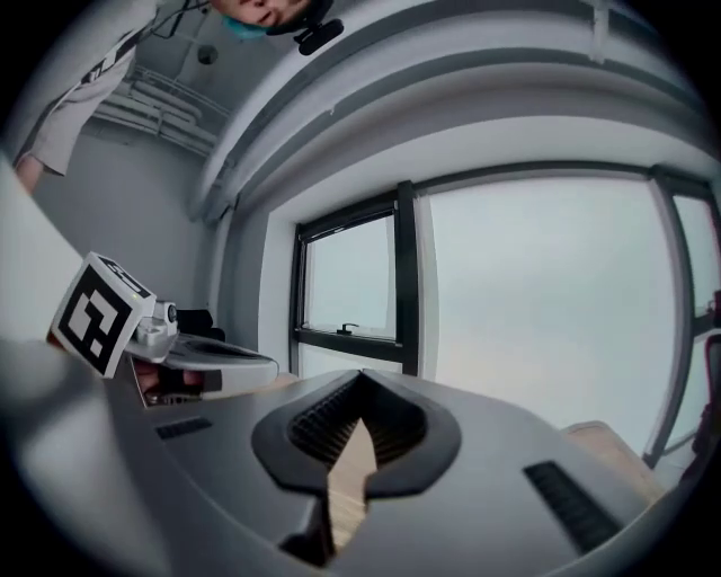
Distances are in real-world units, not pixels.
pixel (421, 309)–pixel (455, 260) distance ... 29 centimetres.
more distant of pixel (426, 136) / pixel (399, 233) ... Pixel (399, 233).
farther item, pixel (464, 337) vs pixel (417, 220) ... Pixel (417, 220).
